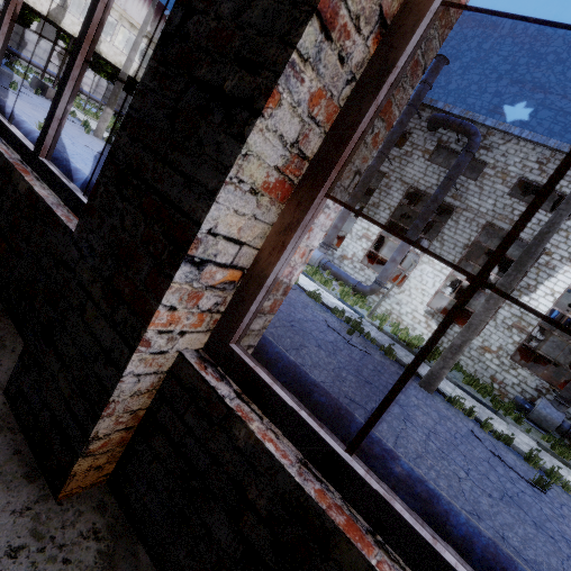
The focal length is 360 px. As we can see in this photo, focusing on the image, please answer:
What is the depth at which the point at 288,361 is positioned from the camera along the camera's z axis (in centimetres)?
352

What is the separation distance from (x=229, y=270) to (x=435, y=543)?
103 centimetres

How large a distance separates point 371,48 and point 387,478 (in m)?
2.83

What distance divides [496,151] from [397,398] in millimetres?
15832

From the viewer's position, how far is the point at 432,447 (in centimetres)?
708

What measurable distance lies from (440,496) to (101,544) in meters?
2.49

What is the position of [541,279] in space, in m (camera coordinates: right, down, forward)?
(11.91, -0.27, 16.94)

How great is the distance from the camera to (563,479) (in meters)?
9.67

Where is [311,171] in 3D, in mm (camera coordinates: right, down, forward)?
(92, -400, 1279)

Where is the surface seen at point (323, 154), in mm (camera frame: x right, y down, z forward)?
(130, -453, 1264)

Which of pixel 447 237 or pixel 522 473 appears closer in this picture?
pixel 522 473

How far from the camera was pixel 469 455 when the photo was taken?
7.84 m

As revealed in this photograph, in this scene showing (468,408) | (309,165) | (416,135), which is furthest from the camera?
(416,135)

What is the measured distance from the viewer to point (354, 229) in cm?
2185

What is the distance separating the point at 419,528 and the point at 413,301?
19810 mm

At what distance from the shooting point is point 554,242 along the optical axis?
1685 centimetres

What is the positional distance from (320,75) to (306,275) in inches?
655

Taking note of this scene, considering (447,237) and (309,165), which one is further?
(447,237)

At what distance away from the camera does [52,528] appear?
123 cm

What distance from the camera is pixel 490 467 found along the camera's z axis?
7946 millimetres

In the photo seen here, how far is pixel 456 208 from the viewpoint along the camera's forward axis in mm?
19117

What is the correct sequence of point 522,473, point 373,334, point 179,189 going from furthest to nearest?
point 373,334 → point 522,473 → point 179,189

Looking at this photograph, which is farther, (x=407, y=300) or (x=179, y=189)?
(x=407, y=300)
